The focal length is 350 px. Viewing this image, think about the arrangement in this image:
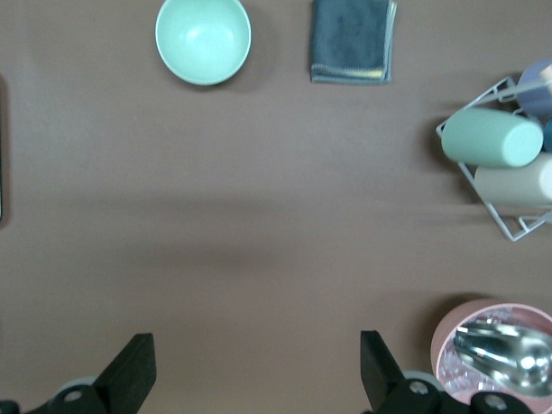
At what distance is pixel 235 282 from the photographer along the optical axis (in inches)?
23.18

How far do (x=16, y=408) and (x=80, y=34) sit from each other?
599 millimetres

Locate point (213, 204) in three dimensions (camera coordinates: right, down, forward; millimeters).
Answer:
(-102, -4, 574)

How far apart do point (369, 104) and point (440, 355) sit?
39.5 centimetres

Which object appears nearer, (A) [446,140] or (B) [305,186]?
(A) [446,140]

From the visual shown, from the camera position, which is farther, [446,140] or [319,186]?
[319,186]

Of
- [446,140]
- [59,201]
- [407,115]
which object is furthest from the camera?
[59,201]

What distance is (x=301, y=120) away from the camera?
1.811 ft

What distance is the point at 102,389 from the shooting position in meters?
0.113

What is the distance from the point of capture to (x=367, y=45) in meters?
0.522

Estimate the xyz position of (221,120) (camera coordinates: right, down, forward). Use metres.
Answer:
(-0.086, -0.137, 0.556)

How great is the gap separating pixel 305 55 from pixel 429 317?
0.475 m

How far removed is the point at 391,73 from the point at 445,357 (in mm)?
454

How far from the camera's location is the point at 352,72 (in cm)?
52.9

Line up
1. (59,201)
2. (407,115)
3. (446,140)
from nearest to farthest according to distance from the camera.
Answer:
1. (446,140)
2. (407,115)
3. (59,201)

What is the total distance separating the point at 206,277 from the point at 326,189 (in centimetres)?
24.8

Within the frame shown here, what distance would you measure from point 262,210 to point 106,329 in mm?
344

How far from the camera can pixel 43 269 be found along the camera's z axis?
598 millimetres

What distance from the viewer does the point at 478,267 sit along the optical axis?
0.570 meters

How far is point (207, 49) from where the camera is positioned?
53.2 centimetres

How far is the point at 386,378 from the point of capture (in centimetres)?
11.2

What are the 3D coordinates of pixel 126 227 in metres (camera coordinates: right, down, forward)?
(-0.249, 0.035, 0.584)
